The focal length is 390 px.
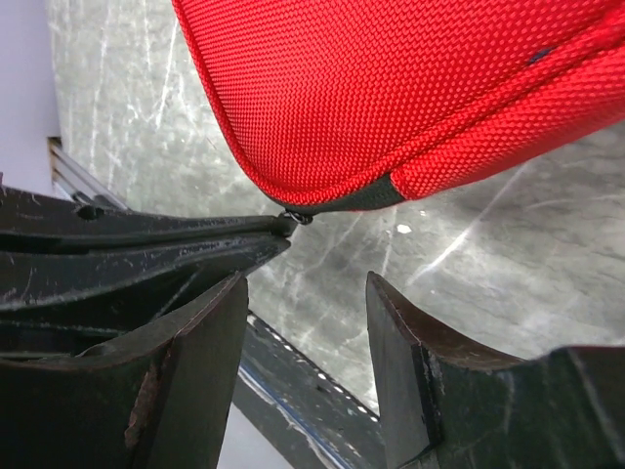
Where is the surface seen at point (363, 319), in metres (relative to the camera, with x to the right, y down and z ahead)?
(0.028, 0.057, 0.250)

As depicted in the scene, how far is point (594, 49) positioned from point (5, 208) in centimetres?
18.7

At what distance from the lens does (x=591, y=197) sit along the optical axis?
6.02 inches

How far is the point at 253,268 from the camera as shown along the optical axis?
177 millimetres

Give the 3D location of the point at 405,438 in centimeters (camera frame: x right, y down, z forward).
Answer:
(1.8, 4.2, 7.9)

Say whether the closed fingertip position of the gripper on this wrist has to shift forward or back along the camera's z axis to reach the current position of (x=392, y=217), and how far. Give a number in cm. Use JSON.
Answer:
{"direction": "forward", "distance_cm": 6.9}

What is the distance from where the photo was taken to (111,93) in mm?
428

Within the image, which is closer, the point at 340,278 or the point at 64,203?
the point at 64,203

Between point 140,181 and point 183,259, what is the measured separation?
0.317m

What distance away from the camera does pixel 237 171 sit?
30.5cm

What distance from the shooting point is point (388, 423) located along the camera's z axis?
0.323ft

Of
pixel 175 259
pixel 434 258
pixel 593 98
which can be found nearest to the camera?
pixel 593 98

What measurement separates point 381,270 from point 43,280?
0.545 ft

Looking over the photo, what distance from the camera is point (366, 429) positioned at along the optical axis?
269mm

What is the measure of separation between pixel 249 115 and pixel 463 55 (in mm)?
69

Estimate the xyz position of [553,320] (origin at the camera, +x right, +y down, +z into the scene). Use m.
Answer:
(0.106, 0.040, 0.173)

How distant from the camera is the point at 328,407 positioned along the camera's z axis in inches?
11.48

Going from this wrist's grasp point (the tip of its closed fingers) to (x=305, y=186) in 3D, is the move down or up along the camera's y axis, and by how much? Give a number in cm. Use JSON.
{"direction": "up", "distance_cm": 3.3}

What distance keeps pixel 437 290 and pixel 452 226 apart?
38mm

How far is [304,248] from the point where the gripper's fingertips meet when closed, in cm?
12.4

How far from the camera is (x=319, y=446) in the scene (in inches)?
12.10

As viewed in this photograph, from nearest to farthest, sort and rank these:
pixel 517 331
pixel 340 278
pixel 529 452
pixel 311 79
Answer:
pixel 529 452 < pixel 311 79 < pixel 517 331 < pixel 340 278

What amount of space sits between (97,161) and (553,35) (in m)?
0.553

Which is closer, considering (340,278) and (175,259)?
(175,259)

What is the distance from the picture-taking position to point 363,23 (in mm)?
93

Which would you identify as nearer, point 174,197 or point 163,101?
point 163,101

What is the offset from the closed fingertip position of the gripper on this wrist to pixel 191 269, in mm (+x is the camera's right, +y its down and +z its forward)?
(-48, -3, 11)
